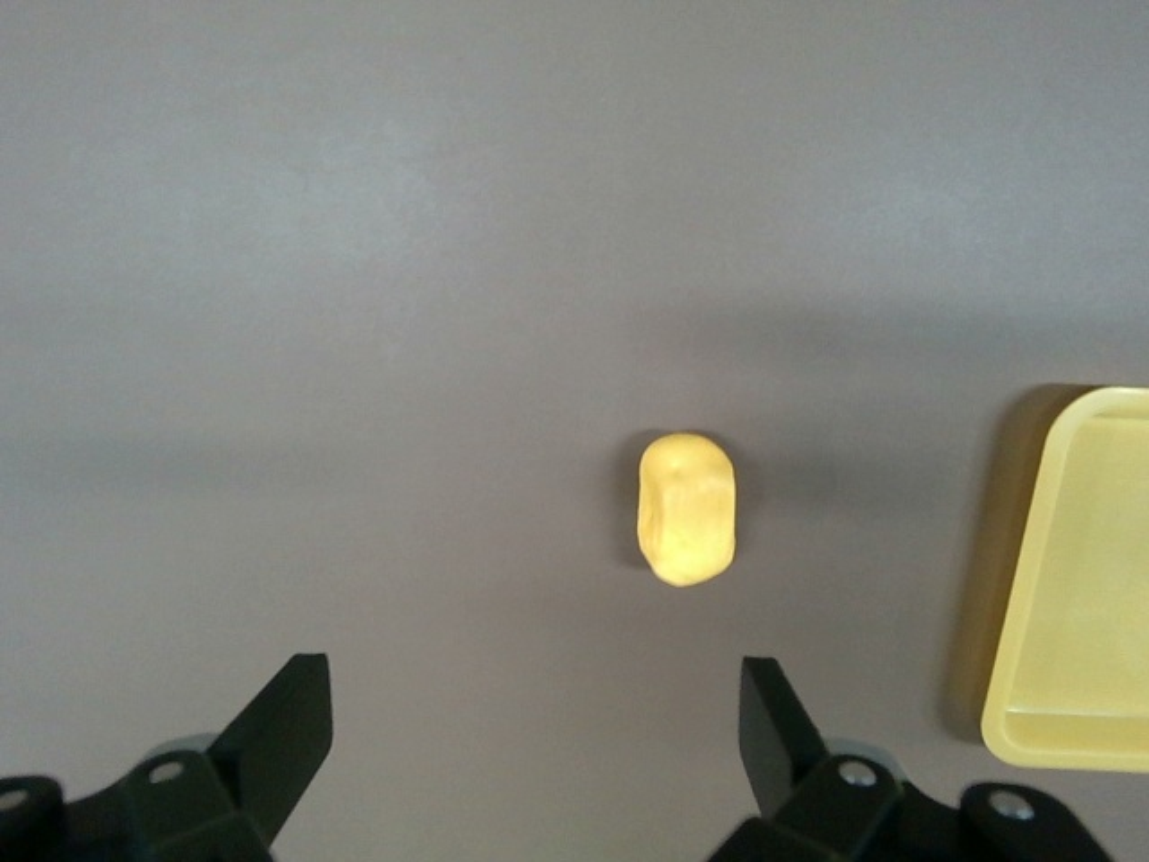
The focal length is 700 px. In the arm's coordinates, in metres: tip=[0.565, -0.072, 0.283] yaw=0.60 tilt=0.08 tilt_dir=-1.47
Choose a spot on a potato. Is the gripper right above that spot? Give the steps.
Potato: pixel (686, 507)
Going straight down, the gripper lands at: (581, 468)
Gap right in the picture ≈ 0.061 m
Gap up in the picture ≈ -0.012 m
Picture right, in the arm's axes = (cos(yaw), sin(yaw)) = (cos(0.60), sin(0.60)) = (0.825, 0.565)
Picture up, in the arm's axes = (-sin(yaw), cos(yaw)) = (-0.565, 0.825)
Move = gap right × picture right + gap up × picture up = 0.061 × (0.825, 0.565) + (-0.012) × (-0.565, 0.825) = (0.057, 0.025) m
Goal = tip + move = (0.565, -0.072) + (0.057, 0.025) = (0.622, -0.047) m
Length of the move = √(0.057² + 0.025²) = 0.062 m
Lined up (within 0.02 m)? 0.062 ≥ 0.02, so no
